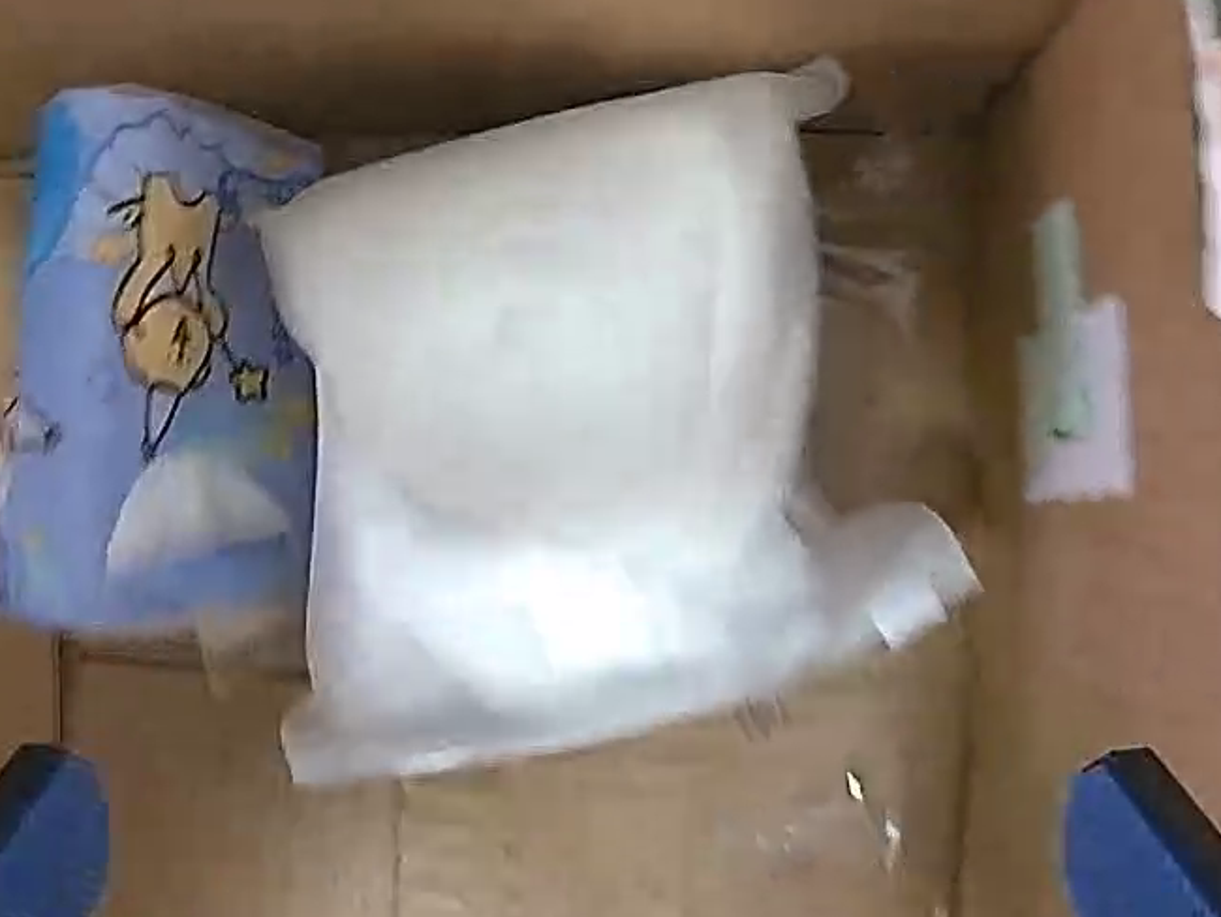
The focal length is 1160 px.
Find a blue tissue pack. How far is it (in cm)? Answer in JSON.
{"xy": [160, 373], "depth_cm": 18.4}
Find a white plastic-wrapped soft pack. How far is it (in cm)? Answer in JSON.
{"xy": [555, 448], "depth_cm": 17.9}
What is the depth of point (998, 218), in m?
0.21
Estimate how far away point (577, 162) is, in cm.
18.5
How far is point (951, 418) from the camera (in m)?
0.23
